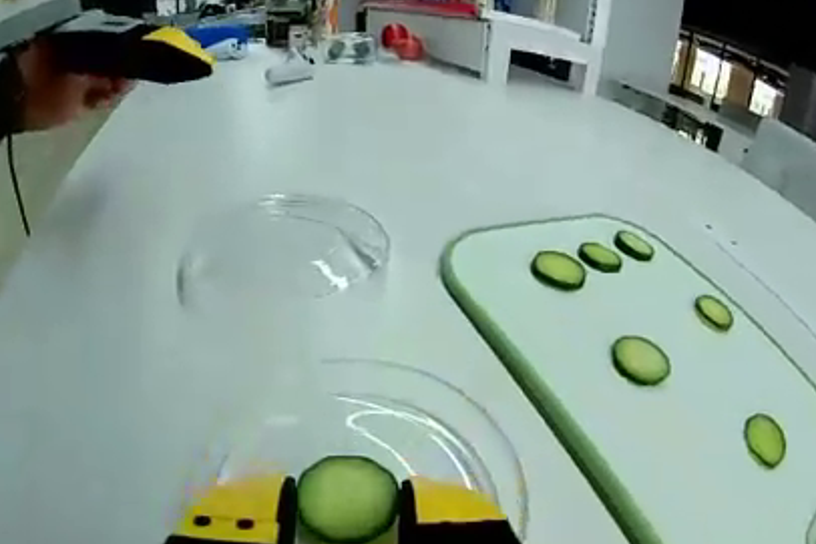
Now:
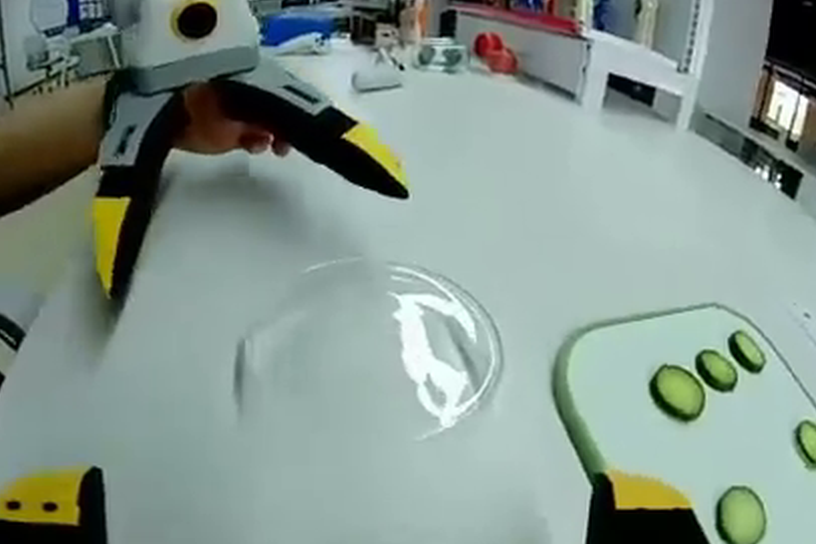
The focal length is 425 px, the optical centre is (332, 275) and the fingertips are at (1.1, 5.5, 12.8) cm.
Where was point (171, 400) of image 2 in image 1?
[127, 305]
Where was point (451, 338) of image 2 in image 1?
[344, 238]
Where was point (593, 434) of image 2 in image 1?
[477, 299]
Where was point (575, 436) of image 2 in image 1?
[461, 301]
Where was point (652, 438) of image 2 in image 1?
[533, 301]
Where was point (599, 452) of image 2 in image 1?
[484, 310]
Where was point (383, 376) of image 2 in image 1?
[291, 266]
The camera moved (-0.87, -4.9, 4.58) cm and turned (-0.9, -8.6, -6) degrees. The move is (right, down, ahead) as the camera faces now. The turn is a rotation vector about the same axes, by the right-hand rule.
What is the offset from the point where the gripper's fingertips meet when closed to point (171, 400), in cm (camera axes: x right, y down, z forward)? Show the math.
In image 1: (127, 305)
Lens distortion: too large to triangulate
Depth by eye ≈ 16.0 cm
Right of the camera ≈ -6.6 cm
Down from the camera ≈ 5.1 cm
Offset = (right, down, depth) - fingertips = (-6.6, 5.1, 16.0) - (1.1, 5.5, 12.8) = (-7.7, -0.4, 3.2) cm
Is that point where the fingertips would close? no
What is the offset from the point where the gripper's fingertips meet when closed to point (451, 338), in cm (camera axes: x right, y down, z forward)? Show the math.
In image 1: (344, 238)
Lens distortion: small
Corrected for the turn = (344, 238) rotated by (0.9, 8.6, 6) degrees = (413, 235)
Disparity in y = 235 - 338 = -103 px
Pixels from centre = 235 - 275 = -40 px
Depth = (focal length * move down - pixels from centre * move ahead) / disparity = (425 * (-4.9) - (-40) * 4.58) / (-103) = (-2082.5 - (-183.2)) / (-103) = -1899.3 / (-103) = 18.4 cm
Right of the camera ≈ 5.3 cm
Down from the camera ≈ 2.8 cm
Offset = (right, down, depth) - fingertips = (5.3, 2.8, 18.4) - (1.1, 5.5, 12.8) = (4.2, -2.7, 5.6) cm
Is that point where the fingertips would close? no
